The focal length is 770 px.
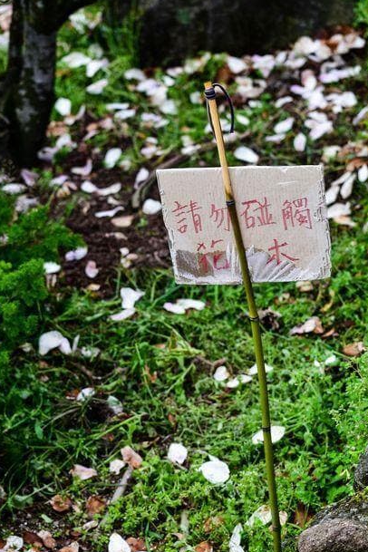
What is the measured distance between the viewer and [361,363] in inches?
103

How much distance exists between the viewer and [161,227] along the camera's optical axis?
3.84 meters

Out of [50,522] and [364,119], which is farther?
[364,119]

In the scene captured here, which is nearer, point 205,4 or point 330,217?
point 330,217

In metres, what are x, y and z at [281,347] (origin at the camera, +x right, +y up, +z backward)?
(0.40, -0.30, -3.16)

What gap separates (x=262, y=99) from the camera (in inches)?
174

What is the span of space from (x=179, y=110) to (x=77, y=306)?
162cm

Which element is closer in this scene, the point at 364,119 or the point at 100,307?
the point at 100,307

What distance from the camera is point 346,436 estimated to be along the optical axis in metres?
2.50

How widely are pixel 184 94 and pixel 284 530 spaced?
9.38 ft

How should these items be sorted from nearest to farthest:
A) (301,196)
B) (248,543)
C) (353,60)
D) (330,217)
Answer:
(301,196) < (248,543) < (330,217) < (353,60)

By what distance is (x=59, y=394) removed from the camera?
3.05 m

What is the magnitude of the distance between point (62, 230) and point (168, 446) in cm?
93

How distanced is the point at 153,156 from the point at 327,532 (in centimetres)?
270

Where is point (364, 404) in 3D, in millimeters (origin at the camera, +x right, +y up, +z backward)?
(582, -415, -2453)

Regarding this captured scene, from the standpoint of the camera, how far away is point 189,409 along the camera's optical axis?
301 centimetres

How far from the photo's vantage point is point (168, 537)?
101 inches

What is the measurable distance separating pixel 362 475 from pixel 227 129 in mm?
2499

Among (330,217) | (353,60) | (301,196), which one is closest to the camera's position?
(301,196)

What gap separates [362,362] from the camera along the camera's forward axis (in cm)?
259

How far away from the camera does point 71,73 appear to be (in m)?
4.84

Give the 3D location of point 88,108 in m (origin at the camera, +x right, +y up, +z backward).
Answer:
(-0.58, 1.01, -4.67)

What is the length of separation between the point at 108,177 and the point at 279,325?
148cm
